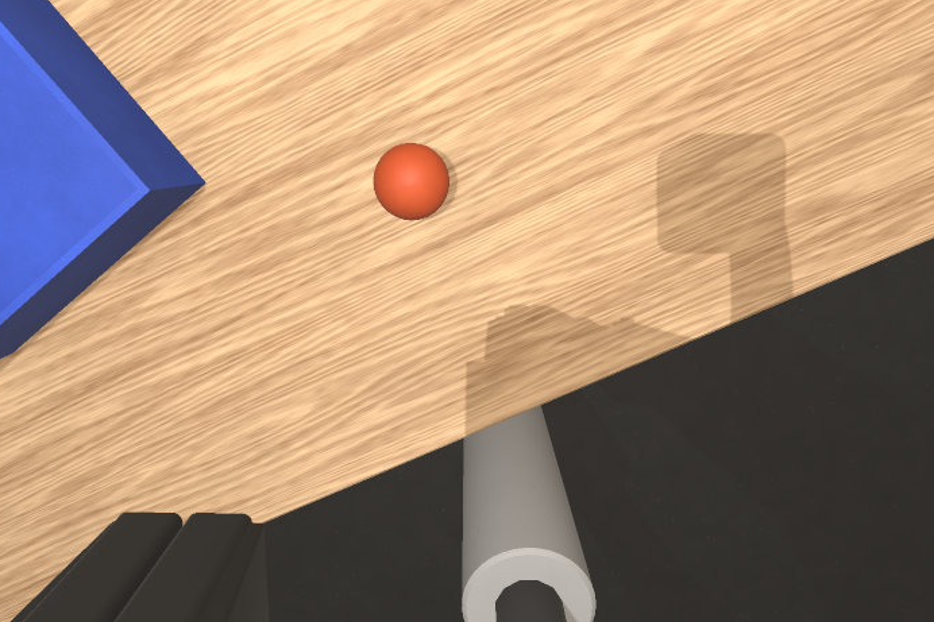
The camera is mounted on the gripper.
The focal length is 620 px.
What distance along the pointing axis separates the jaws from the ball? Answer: That'd be 264 millimetres.
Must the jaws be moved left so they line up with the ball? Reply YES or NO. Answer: NO
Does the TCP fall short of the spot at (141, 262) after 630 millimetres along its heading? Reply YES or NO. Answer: NO
